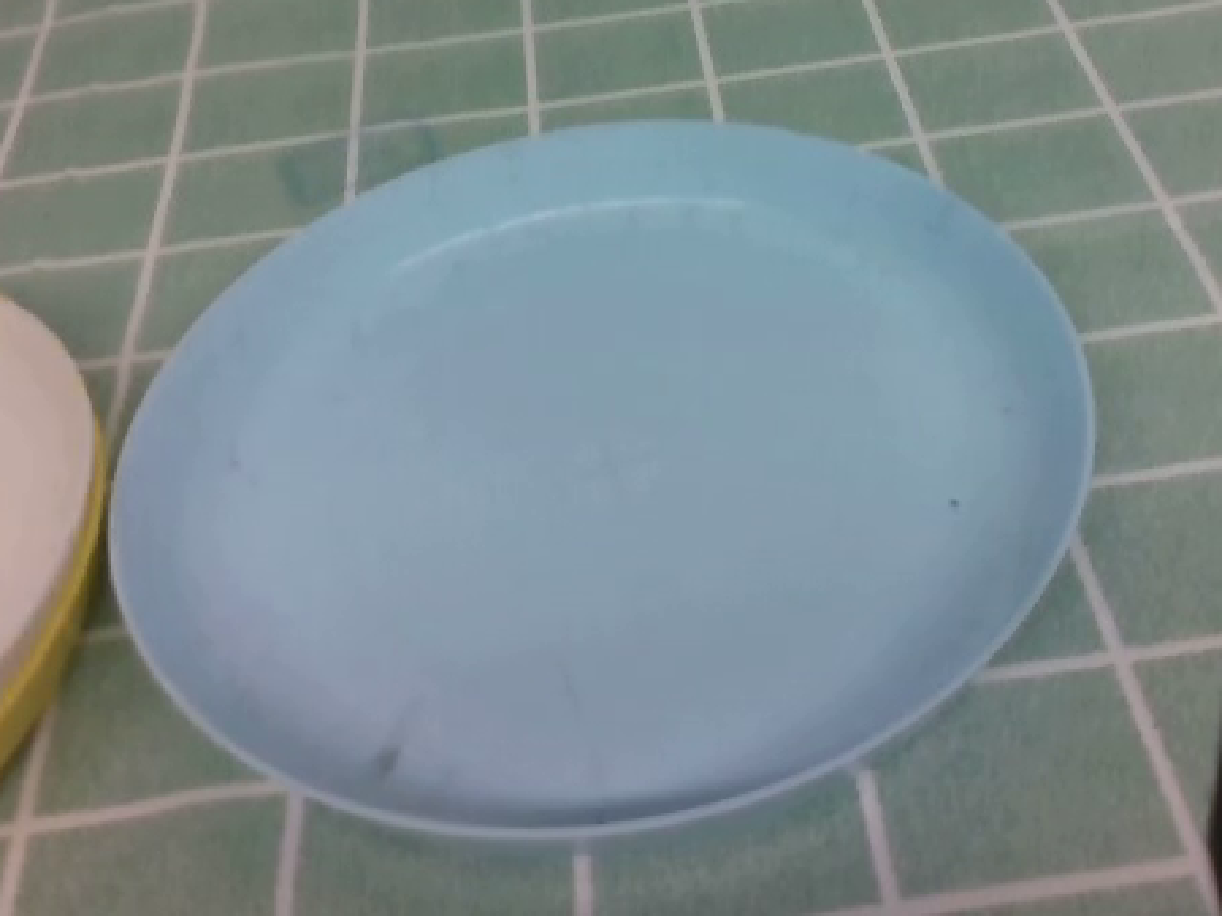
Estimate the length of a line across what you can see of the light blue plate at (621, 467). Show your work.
Real span ~ 18.9 cm
Edges: (123, 601), (1083, 361)
Span in pixels = sqrt((1083 - 123)**2 + (601 - 361)**2) = 990 px
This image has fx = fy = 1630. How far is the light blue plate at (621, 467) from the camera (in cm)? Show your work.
Depth = focal length * real span / span in pixels = 1630 * 18.9 / 990 = 31.1 cm
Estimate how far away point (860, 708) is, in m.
0.284
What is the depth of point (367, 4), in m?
0.469
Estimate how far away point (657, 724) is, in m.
0.289
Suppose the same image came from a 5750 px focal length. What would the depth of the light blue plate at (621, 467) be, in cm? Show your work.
Depth = focal length * real span / span in pixels = 5750 * 18.9 / 990 = 109.8 cm
